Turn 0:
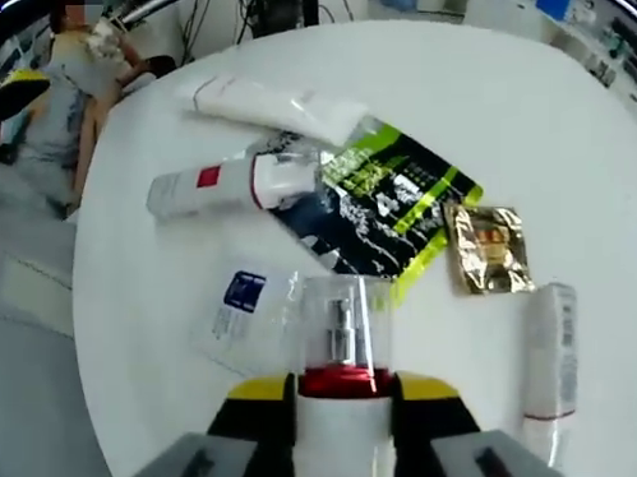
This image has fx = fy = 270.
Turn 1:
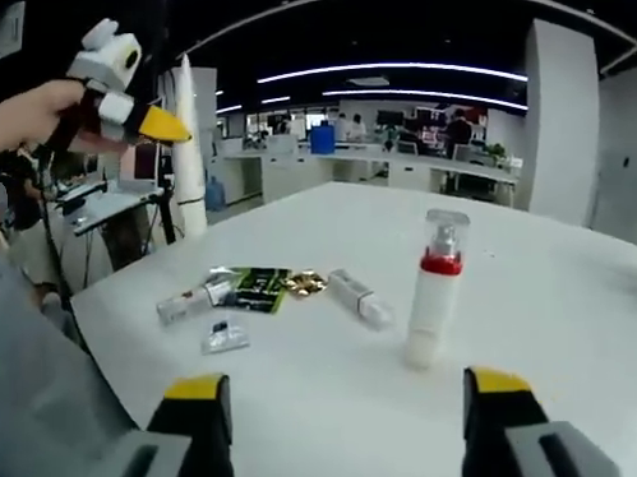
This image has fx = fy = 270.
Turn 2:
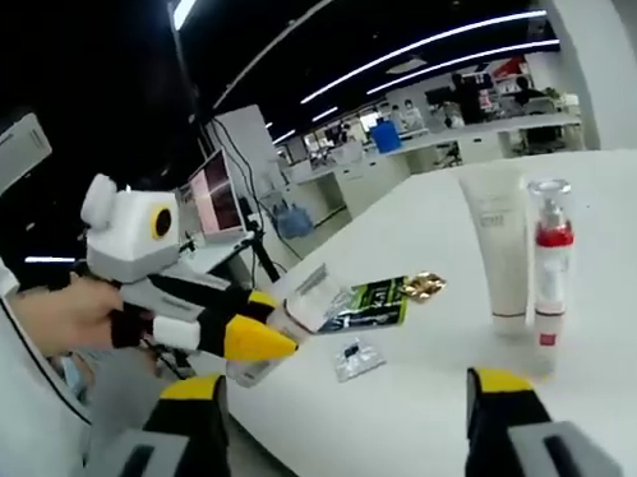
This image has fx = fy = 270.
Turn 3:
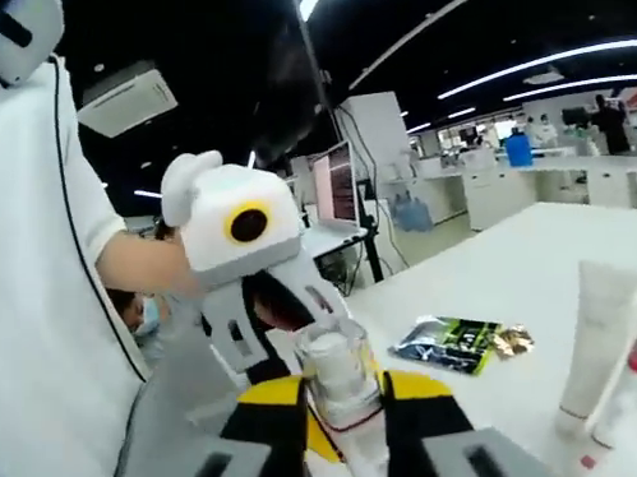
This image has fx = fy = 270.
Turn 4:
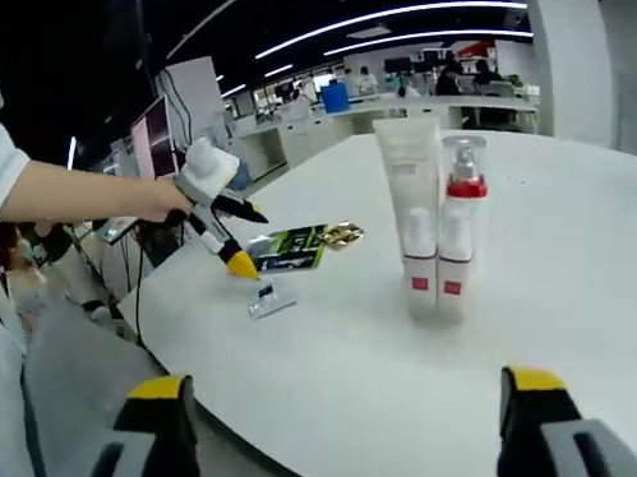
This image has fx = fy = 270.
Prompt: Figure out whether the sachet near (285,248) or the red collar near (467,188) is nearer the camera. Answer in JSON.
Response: {"answer": "red collar"}

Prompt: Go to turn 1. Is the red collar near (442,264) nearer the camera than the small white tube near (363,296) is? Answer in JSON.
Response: {"answer": true}

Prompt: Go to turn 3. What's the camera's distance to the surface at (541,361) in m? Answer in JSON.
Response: {"answer_m": 0.228}

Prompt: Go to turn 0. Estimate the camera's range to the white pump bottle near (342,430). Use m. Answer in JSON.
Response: {"answer_m": 0.077}

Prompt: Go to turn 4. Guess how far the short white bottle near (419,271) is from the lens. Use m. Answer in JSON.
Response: {"answer_m": 0.219}

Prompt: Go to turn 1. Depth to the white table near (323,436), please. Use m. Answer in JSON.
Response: {"answer_m": 0.186}

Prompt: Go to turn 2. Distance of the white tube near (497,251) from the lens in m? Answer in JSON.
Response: {"answer_m": 0.204}

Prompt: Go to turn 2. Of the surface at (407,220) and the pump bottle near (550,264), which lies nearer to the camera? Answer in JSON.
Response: {"answer": "pump bottle near (550,264)"}

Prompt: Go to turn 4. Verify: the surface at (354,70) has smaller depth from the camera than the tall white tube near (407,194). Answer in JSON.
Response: {"answer": false}

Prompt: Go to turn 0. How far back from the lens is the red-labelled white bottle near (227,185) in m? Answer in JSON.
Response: {"answer_m": 0.149}

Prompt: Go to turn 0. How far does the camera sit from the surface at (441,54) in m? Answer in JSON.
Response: {"answer_m": 0.272}

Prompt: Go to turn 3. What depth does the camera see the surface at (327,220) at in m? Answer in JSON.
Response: {"answer_m": 0.890}

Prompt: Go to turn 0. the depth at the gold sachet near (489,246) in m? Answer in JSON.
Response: {"answer_m": 0.147}

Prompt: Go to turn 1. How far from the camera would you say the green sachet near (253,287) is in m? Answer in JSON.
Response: {"answer_m": 0.414}

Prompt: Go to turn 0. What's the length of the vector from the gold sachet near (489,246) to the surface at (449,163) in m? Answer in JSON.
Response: {"answer_m": 0.069}

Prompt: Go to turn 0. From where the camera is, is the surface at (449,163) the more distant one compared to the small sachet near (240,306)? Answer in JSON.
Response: {"answer": true}

